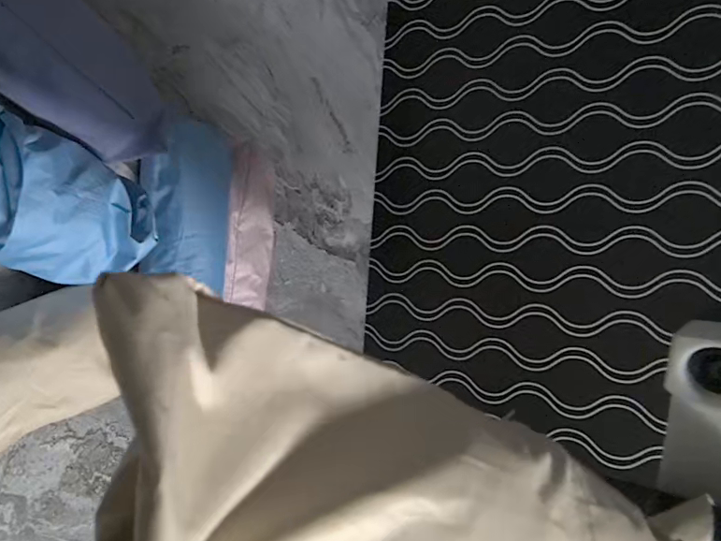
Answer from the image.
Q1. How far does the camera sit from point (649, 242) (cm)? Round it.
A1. 79 cm.

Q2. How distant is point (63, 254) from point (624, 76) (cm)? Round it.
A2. 68 cm

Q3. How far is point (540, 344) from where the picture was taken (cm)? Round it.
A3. It's roughly 82 cm from the lens.

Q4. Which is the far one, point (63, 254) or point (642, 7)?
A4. Point (642, 7) is deeper.

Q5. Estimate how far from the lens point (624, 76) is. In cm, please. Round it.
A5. Roughly 81 cm from the viewpoint.

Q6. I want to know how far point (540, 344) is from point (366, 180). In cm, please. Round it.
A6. 26 cm or so.

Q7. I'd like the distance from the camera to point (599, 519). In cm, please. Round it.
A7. Looks like 18 cm.

